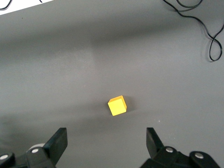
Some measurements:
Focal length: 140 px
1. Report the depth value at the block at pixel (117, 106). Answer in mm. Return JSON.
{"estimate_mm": 468}
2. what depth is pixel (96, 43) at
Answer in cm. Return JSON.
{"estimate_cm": 49.6}
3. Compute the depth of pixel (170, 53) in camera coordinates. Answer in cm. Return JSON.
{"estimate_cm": 46.5}
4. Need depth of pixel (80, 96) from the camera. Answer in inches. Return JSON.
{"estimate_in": 21.0}
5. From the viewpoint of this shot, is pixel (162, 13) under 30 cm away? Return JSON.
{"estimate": false}
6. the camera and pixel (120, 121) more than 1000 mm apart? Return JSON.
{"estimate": false}
